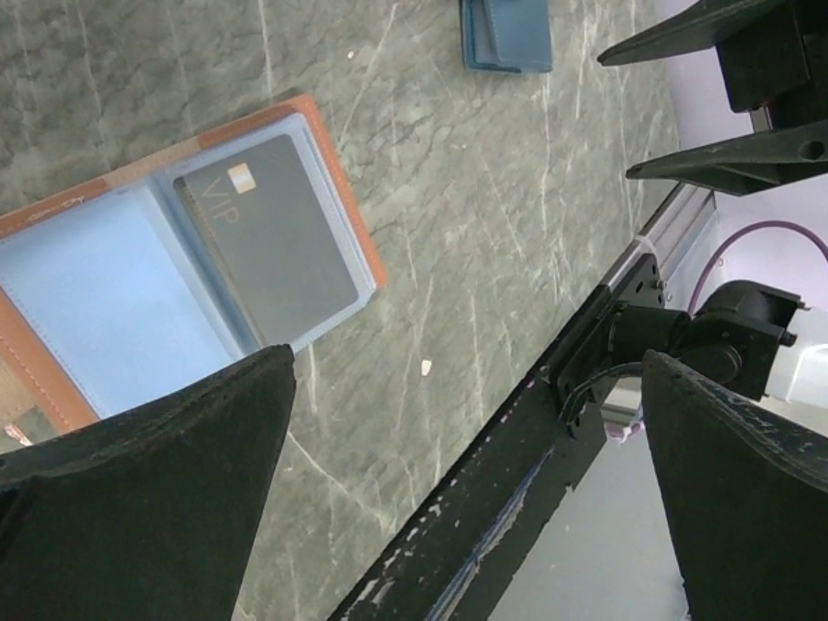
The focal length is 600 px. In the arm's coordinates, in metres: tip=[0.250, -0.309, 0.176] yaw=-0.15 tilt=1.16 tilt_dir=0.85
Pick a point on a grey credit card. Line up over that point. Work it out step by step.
Grey credit card: pixel (247, 195)
Spot straight below the gripper: (184, 328)
Offset right in the image ≈ 0.020 m
Offset up in the image ≈ 0.056 m
Image right, in the arm's axes = (cos(yaw), sin(yaw)) = (cos(-0.15), sin(-0.15)) = (0.989, -0.149)
Image up, in the arm's axes = (-sin(yaw), cos(yaw)) = (0.149, 0.989)
Move = offset right × image right + offset up × image up = 0.020 × (0.989, -0.149) + 0.056 × (0.149, 0.989) = (0.028, 0.052) m
New position = tip + move = (0.250, -0.309) + (0.028, 0.052) = (0.278, -0.257) m
Length of the move = √(0.028² + 0.052²) = 0.059 m
Lined up before moving (within 0.02 m)? 0.059 ≥ 0.02, so no
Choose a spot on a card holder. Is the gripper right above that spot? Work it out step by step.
Card holder: pixel (522, 49)
Spot straight below the gripper: (184, 328)
Offset right in the image ≈ 0.197 m
Offset up in the image ≈ 0.170 m
Image right, in the arm's axes = (cos(yaw), sin(yaw)) = (cos(-0.15), sin(-0.15)) = (0.989, -0.149)
Image up, in the arm's axes = (-sin(yaw), cos(yaw)) = (0.149, 0.989)
Move = offset right × image right + offset up × image up = 0.197 × (0.989, -0.149) + 0.170 × (0.149, 0.989) = (0.220, 0.139) m
New position = tip + move = (0.250, -0.309) + (0.220, 0.139) = (0.470, -0.170) m
Length of the move = √(0.220² + 0.139²) = 0.260 m
Lined up (within 0.02 m)? 0.260 ≥ 0.02, so no
